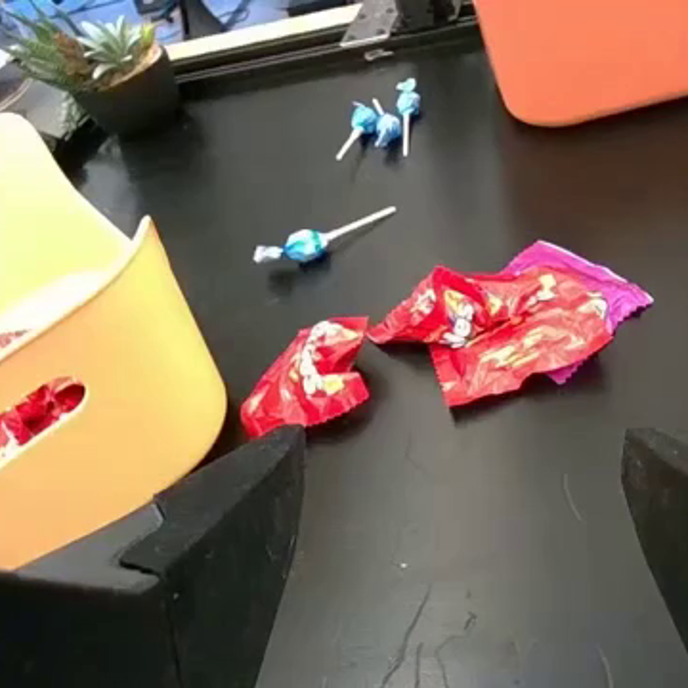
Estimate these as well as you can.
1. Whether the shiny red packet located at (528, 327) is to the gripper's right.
Yes.
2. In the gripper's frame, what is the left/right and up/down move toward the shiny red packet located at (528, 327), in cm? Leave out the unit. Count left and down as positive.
-4.8, 3.8
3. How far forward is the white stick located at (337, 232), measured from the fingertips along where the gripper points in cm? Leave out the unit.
32.8
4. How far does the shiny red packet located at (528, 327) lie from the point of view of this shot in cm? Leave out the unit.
30.5
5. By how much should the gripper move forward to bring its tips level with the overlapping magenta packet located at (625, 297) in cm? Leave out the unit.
20.8
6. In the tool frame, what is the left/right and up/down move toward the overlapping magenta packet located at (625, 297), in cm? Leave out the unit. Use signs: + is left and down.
-9.9, 2.6
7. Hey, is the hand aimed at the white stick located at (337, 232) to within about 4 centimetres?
No.
